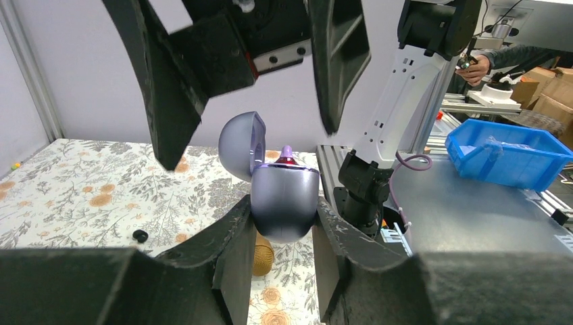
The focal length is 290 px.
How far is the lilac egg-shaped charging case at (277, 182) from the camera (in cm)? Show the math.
Actual size ~ 5.4 cm
Edges: (241, 114), (305, 234)
Size in pixels = sqrt((305 - 241)**2 + (234 - 114)**2) = 136 px
Distance = focal length * actual size / size in pixels = 290 * 5.4 / 136 = 11.5 cm
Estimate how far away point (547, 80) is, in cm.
269.5
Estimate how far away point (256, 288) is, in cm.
45.1
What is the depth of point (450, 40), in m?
0.41
